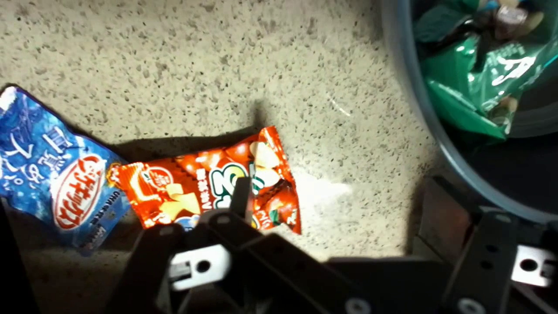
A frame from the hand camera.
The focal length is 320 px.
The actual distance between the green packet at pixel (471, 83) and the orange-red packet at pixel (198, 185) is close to 19.9 cm.
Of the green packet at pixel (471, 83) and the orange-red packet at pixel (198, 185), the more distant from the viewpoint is the orange-red packet.
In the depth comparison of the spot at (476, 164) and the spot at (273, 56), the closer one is the spot at (476, 164).
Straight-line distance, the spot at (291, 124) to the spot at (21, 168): 20.8 cm.
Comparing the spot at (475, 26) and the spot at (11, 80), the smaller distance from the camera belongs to the spot at (475, 26).
